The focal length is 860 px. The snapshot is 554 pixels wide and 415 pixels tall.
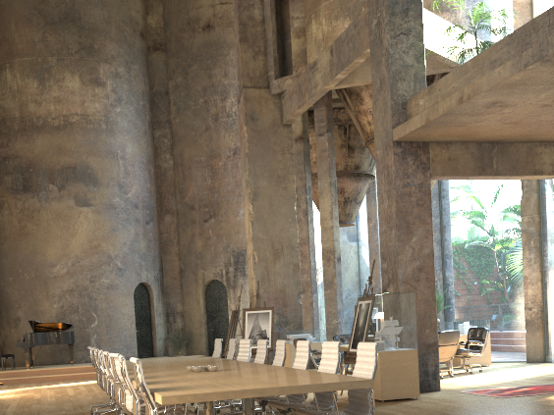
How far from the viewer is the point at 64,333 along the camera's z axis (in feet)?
76.7

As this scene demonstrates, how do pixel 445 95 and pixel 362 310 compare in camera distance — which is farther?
pixel 362 310

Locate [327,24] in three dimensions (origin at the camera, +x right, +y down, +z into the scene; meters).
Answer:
(1.01, -3.51, 17.86)

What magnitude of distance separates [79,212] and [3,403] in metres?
10.2

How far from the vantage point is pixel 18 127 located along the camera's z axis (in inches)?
1011

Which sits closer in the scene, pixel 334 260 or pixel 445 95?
pixel 445 95

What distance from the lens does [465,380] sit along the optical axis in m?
14.9

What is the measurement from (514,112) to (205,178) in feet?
52.9

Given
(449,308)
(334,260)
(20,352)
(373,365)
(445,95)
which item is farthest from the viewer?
(449,308)

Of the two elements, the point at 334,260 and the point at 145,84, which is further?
the point at 145,84

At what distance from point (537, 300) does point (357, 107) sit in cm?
565

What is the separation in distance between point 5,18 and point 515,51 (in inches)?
750

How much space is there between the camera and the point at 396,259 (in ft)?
43.6

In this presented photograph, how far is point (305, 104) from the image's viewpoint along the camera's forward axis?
18.7 m

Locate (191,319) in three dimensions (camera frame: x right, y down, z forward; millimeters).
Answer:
(-2717, 3498, 27220)

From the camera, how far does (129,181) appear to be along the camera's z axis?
2631cm

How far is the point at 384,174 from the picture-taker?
13741 millimetres

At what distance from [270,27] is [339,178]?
4126 mm

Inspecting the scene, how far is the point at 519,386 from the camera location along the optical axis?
13.2m

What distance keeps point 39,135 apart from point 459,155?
15210 mm

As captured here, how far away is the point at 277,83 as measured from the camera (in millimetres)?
20196

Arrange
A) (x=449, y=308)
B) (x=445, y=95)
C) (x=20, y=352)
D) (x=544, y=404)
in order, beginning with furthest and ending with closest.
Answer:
(x=449, y=308), (x=20, y=352), (x=445, y=95), (x=544, y=404)

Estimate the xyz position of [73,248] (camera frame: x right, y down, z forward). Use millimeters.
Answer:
(-5808, 1197, 25138)
